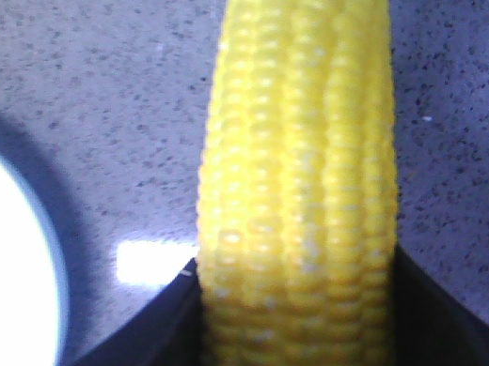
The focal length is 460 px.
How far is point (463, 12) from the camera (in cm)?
18.9
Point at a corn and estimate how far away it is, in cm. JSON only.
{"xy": [297, 189], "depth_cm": 8.9}
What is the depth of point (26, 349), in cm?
20.9
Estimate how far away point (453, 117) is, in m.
0.190
